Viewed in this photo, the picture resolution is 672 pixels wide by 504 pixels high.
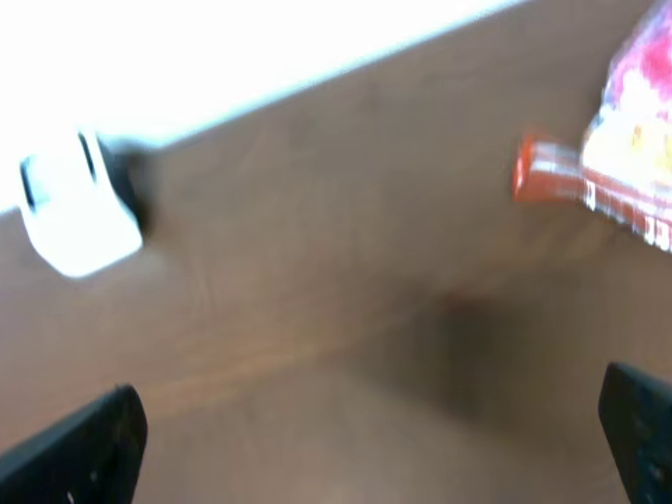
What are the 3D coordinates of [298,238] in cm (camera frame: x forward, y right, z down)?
(41.8, -3.3, -1.2)

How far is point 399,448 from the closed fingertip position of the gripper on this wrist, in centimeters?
22.0

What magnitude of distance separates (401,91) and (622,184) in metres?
0.255

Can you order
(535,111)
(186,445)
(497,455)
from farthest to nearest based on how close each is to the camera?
(535,111)
(186,445)
(497,455)

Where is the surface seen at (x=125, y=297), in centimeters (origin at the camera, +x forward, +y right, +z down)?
(43.9, -19.9, 4.3)

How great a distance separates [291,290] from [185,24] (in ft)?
0.988

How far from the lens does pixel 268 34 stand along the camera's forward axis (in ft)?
1.620

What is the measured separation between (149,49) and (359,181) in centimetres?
26.3

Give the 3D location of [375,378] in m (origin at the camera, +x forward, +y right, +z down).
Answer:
(0.322, 0.029, 0.090)

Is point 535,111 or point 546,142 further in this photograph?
point 535,111

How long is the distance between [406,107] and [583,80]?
175 millimetres

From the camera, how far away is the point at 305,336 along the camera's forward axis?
0.358 meters

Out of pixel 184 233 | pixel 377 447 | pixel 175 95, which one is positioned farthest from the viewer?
pixel 175 95

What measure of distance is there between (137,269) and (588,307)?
39.9 cm

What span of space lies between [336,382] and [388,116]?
0.941 ft

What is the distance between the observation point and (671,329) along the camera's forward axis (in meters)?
0.282

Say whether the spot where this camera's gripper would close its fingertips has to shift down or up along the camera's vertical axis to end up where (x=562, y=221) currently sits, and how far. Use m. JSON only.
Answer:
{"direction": "up", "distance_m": 0.058}

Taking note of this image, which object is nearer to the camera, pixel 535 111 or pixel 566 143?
pixel 566 143

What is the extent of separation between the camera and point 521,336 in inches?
12.14

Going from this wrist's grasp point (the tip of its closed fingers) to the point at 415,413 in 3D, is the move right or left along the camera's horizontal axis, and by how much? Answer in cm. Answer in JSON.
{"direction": "right", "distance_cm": 4.8}

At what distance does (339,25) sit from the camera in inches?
19.83

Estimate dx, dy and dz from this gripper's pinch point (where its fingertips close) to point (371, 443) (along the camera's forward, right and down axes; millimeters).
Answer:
(203, 19, 91)

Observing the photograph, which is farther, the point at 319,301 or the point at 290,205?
the point at 290,205

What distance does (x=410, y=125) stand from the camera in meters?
0.463

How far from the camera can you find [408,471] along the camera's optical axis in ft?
0.926

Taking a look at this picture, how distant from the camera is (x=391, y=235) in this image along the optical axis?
390 mm

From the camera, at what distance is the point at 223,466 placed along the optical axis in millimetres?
318
